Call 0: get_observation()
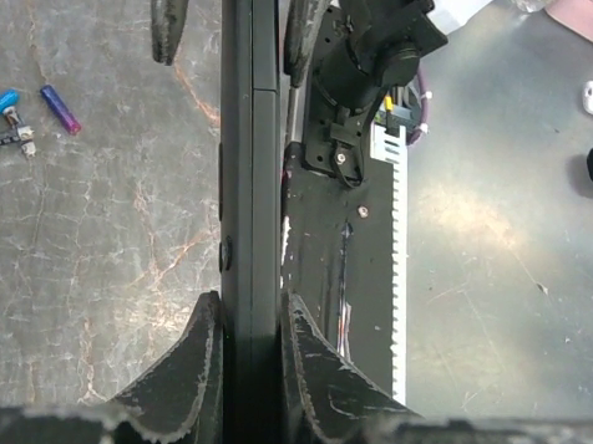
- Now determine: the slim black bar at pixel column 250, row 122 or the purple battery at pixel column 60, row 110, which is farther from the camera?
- the purple battery
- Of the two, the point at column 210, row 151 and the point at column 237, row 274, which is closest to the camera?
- the point at column 237, row 274
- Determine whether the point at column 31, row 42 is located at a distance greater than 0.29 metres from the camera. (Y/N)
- Y
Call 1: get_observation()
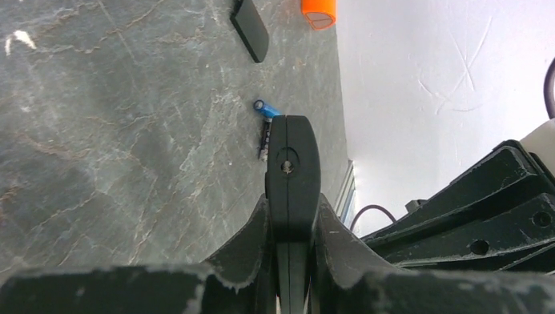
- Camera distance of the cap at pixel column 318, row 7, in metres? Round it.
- 0.45 metres
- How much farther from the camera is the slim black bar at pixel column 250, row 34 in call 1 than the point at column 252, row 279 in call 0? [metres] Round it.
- 0.19 metres
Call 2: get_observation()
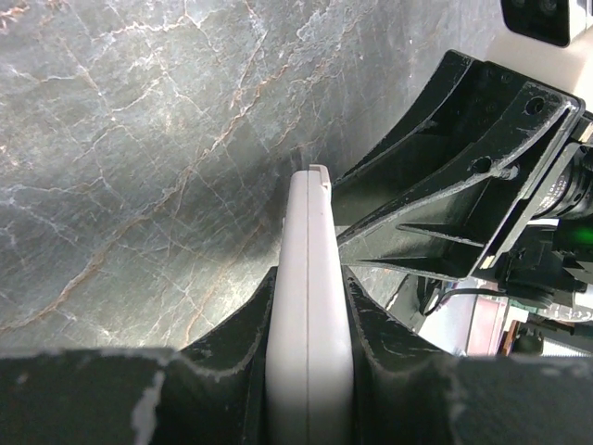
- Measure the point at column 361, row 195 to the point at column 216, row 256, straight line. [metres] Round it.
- 0.08 metres
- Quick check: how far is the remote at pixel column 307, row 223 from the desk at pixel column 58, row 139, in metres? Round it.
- 0.07 metres
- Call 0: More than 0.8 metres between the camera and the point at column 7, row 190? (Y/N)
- N
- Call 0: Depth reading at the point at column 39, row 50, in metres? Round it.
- 0.43 metres
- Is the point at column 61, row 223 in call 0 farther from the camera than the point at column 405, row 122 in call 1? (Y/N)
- N
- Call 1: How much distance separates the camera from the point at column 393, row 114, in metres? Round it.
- 0.71 metres
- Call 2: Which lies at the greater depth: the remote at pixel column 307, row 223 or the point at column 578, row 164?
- the point at column 578, row 164
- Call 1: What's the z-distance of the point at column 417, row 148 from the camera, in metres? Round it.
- 0.73 metres
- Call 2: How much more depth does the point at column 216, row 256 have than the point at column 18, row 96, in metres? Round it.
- 0.07 metres
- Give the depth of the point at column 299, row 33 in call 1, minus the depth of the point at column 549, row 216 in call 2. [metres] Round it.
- 0.20 metres
